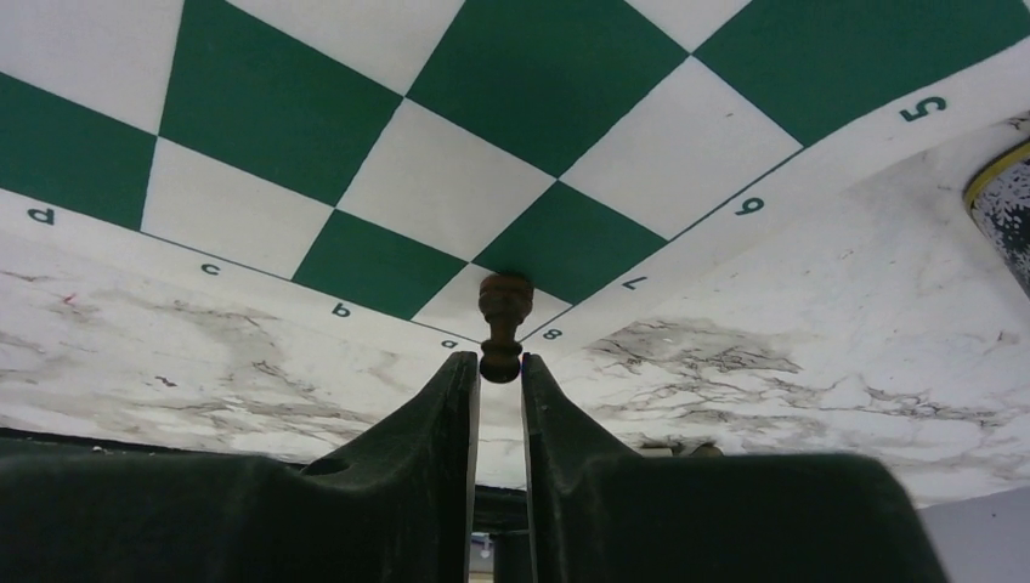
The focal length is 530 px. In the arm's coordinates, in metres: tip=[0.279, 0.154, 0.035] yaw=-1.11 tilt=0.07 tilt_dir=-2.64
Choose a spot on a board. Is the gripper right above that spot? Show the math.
Board: at (316, 158)
Where the gripper would land: (498, 361)
Error right in the image: about -0.036 m
Error up in the image: about 0.059 m
Image right, in the arm's axes = (cos(yaw), sin(yaw)) = (cos(-1.11), sin(-1.11)) = (0.445, -0.896)
Image up, in the arm's axes = (-sin(yaw), cos(yaw)) = (0.896, 0.445)
Move = error right * image right + error up * image up = -0.036 * (0.445, -0.896) + 0.059 * (0.896, 0.445) = (0.037, 0.059) m
Goal = tip + move = (0.279, 0.154) + (0.037, 0.059) = (0.316, 0.213) m
Length of the move = sqrt(0.037^2 + 0.059^2) = 0.070 m
Lined up (within 0.02 m)? 0.070 >= 0.02, so no
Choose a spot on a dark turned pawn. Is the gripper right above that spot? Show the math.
Dark turned pawn: at (505, 290)
Where the gripper would land: (498, 361)
Error right in the image: about 0.003 m
Error up in the image: about 0.015 m
Image right, in the arm's axes = (cos(yaw), sin(yaw)) = (cos(-1.11), sin(-1.11)) = (0.445, -0.896)
Image up, in the arm's axes = (-sin(yaw), cos(yaw)) = (0.896, 0.445)
Move = error right * image right + error up * image up = 0.003 * (0.445, -0.896) + 0.015 * (0.896, 0.445) = (0.015, 0.004) m
Goal = tip + move = (0.279, 0.154) + (0.015, 0.004) = (0.294, 0.158) m
Length of the move = sqrt(0.015^2 + 0.004^2) = 0.016 m
Lined up (within 0.02 m)? 0.016 < 0.02, so yes
